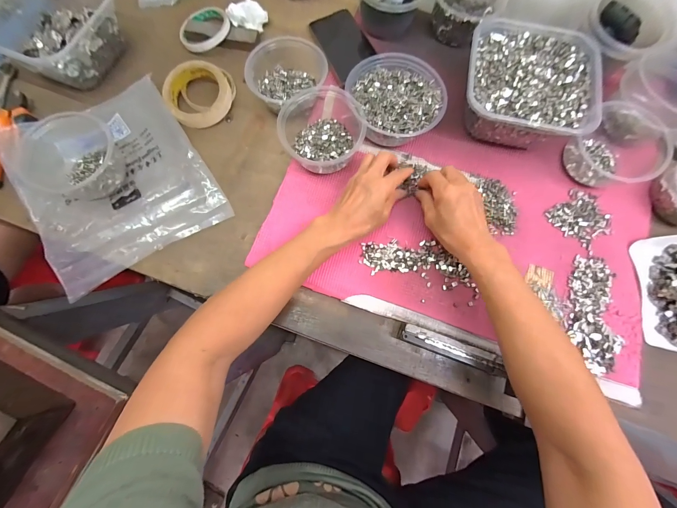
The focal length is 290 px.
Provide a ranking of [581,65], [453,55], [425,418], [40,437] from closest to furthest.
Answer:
[40,437] → [581,65] → [453,55] → [425,418]

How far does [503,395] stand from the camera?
0.35m

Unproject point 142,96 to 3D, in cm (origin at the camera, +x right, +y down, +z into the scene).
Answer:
(-29.4, -23.6, 43.0)

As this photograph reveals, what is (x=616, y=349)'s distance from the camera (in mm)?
365

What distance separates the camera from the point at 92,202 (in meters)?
0.41

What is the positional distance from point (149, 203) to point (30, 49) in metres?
0.30

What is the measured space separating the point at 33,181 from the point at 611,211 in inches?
32.21

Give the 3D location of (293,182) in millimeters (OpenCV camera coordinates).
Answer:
(-65, -104, 416)

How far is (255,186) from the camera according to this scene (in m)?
0.43

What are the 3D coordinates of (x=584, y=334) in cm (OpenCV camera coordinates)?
(31.6, 10.3, 36.8)

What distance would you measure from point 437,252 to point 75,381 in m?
0.52

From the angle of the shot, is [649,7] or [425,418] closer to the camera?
[649,7]

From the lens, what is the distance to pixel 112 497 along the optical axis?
7.07 inches

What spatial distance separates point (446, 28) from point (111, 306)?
0.91m

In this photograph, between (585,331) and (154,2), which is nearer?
(585,331)

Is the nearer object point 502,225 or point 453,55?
point 502,225

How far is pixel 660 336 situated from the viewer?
385mm

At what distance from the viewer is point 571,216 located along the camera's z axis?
1.340ft

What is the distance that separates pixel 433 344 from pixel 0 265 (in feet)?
2.80

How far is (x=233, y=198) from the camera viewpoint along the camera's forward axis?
42.1 cm

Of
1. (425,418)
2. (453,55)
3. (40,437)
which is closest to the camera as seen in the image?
(40,437)

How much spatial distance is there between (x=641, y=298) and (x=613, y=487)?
0.938 feet

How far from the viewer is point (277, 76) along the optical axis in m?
0.44
